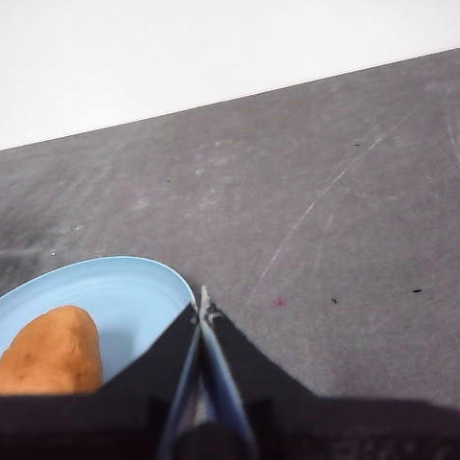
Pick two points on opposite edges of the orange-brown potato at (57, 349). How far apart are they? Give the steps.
Physical span ≈ 5.0 cm
Edge pixels: (5, 350), (99, 349)
Apparent span = √((99 − 5)² + (350 − 349)²) = 94 px
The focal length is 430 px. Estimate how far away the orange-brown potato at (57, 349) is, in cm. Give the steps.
Distance from the camera = focal length × physical span ÷ apparent span = 430 × 5.0 ÷ 94 = 22.9 cm
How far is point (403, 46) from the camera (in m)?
0.629
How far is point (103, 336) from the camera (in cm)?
29.9
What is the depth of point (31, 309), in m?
0.342
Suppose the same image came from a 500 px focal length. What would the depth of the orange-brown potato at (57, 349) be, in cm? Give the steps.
Distance from the camera = focal length × physical span ÷ apparent span = 500 × 5.0 ÷ 94 = 26.6 cm
